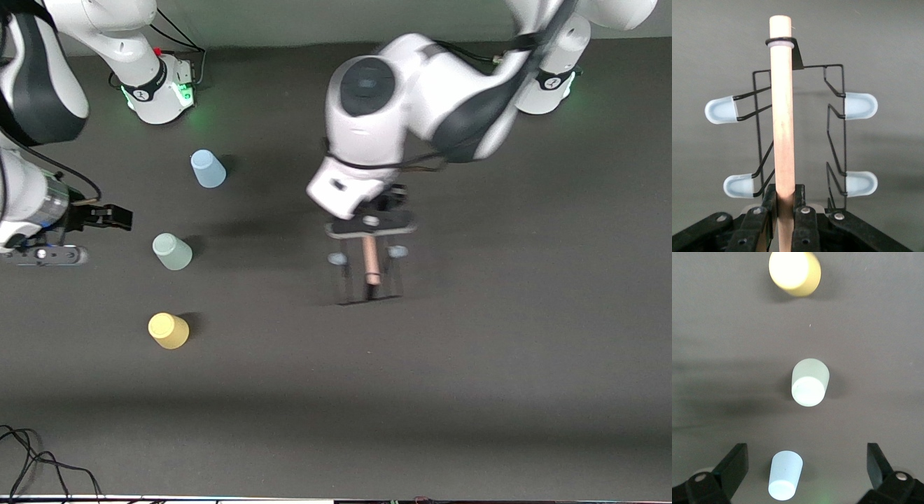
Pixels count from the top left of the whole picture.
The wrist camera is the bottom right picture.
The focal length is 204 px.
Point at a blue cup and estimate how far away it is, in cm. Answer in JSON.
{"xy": [786, 475], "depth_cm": 43.2}
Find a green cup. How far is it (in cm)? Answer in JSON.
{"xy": [810, 388], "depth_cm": 34.1}
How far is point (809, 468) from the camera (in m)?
0.512
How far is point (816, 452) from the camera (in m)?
0.494
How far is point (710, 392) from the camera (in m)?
0.438
